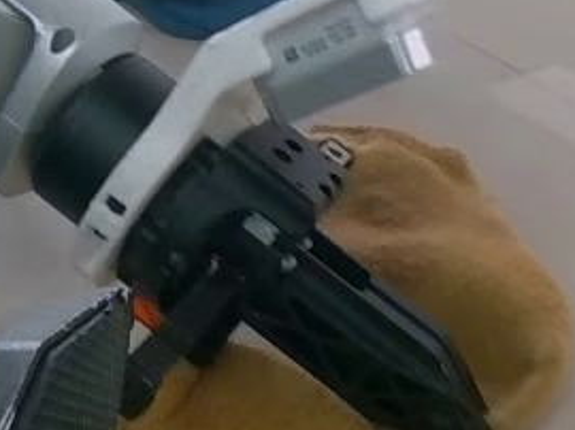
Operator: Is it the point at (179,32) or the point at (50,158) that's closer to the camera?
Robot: The point at (50,158)
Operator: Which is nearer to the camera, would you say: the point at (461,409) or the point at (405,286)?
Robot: The point at (461,409)
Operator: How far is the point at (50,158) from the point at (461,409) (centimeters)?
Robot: 13.2 centimeters
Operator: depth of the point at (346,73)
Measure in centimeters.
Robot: 20.8 centimeters
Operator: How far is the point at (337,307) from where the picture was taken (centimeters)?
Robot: 22.6 centimeters
